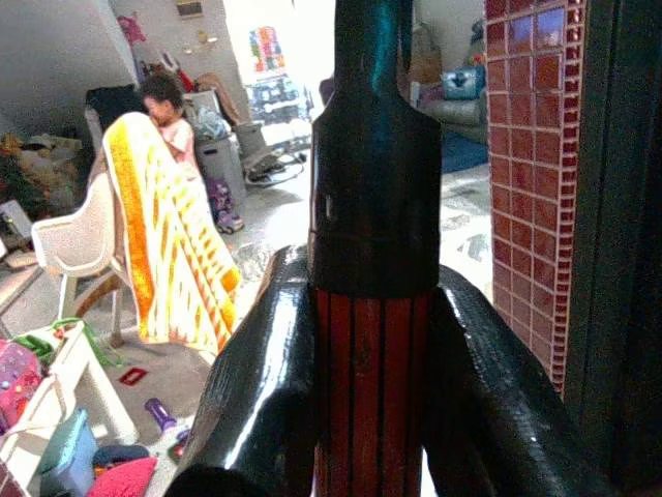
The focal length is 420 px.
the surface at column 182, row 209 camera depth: 47.1 inches
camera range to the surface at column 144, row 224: 42.1 inches
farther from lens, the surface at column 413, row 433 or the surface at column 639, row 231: the surface at column 639, row 231
